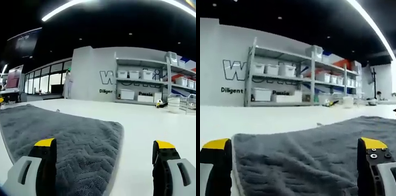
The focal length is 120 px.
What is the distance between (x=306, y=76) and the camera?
3484 millimetres

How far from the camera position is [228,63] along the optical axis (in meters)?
2.252

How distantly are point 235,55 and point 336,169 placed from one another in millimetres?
2899

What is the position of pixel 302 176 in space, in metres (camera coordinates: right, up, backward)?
(0.008, -0.118, -0.145)

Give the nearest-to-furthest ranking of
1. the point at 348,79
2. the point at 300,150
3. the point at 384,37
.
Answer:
the point at 300,150 → the point at 384,37 → the point at 348,79

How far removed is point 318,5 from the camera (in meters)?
1.841

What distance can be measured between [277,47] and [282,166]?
10.643 feet

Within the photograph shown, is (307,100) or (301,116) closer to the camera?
(301,116)

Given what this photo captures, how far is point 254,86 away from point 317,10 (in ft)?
7.639

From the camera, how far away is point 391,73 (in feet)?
14.044

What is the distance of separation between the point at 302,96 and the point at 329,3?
8.202 ft

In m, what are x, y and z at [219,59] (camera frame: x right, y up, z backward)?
(-1.801, 0.846, -2.105)

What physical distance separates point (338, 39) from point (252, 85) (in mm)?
2973

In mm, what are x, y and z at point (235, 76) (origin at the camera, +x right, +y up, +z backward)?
(-1458, 476, -2383)

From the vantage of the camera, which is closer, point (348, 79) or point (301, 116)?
point (301, 116)

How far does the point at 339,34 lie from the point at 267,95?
273.2 centimetres

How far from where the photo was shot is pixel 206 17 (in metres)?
1.601

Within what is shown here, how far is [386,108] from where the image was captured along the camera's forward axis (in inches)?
41.40

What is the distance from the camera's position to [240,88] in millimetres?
2477

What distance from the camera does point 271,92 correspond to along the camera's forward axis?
292.5cm

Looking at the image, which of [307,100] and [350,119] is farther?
[307,100]

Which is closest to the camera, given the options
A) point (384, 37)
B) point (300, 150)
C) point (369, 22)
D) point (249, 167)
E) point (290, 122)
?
point (249, 167)

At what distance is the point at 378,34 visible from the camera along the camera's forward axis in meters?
2.277
